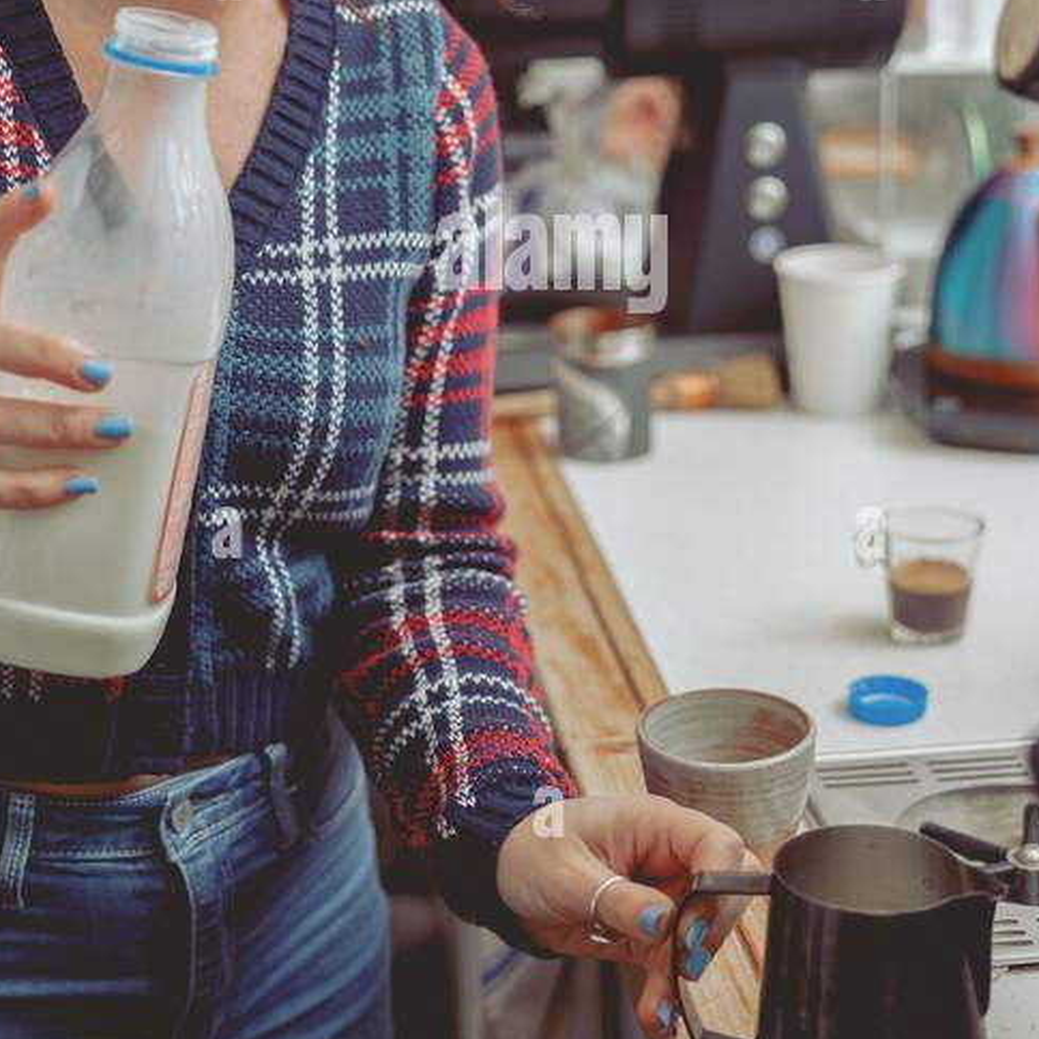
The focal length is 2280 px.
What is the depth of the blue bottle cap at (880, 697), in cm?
137.4
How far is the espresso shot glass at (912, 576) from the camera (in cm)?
147.9
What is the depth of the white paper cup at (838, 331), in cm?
198.1
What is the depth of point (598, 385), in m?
1.878
